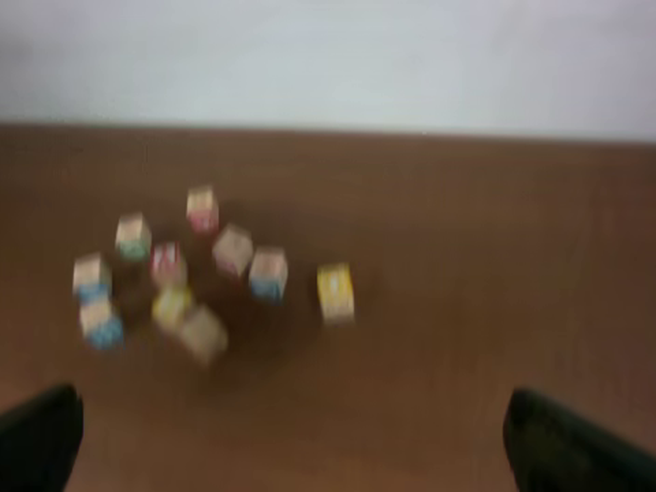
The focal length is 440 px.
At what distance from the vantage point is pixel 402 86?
0.555 metres

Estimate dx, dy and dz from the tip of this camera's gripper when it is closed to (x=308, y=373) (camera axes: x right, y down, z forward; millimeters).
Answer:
(-10, 77, 294)

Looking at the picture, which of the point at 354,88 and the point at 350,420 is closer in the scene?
the point at 350,420

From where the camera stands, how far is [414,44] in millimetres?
512

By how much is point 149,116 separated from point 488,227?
20.85 inches

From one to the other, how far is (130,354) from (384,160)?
0.372 meters

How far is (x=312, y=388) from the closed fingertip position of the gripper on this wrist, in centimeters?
29.7

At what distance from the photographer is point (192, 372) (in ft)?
1.309

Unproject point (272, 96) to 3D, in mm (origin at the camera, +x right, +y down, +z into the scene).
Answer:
(-77, -206, 606)

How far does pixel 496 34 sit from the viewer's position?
1.588 feet

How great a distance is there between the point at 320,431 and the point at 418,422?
7.7cm

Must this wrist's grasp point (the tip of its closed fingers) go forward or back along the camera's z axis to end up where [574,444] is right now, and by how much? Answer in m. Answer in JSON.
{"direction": "back", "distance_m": 0.019}

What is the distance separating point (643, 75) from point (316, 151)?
36.4cm

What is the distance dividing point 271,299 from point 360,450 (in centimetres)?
16.5

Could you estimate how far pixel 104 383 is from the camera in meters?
0.398

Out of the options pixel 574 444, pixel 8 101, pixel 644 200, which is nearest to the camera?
pixel 574 444

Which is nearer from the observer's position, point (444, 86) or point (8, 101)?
point (444, 86)

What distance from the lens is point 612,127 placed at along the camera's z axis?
53.6cm

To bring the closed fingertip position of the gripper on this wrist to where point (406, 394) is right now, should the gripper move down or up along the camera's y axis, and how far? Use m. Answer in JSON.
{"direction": "down", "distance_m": 0.087}

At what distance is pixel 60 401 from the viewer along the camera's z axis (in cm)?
8.2

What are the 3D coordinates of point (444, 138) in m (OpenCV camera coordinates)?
(0.150, -0.139, 0.586)

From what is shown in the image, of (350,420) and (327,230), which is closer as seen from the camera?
(350,420)

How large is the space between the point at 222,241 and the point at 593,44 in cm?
43.1

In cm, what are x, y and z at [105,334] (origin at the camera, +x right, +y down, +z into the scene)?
(-22.0, 8.7, 42.0)

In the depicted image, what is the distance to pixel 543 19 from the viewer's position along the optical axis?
46.4 cm

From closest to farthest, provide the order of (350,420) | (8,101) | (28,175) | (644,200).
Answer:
1. (350,420)
2. (644,200)
3. (28,175)
4. (8,101)

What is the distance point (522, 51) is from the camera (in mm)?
492
